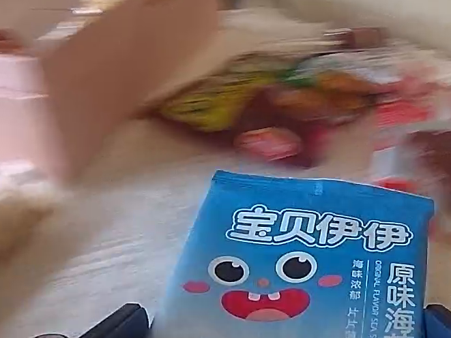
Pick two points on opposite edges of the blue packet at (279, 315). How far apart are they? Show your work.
Physical size ≈ 7.1 cm
Opposite edges: (158, 311), (421, 320)
Size in the image = √((421 - 158)² + (320 - 311)²) = 263 px
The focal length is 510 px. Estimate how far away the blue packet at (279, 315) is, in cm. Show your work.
Depth = focal length · physical size / size in the image = 510 · 7.1 / 263 = 13.8 cm
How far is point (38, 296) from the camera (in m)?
0.182
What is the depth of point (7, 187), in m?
0.228
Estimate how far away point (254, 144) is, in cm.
23.5
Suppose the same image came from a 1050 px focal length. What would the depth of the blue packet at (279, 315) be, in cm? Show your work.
Depth = focal length · physical size / size in the image = 1050 · 7.1 / 263 = 28.3 cm
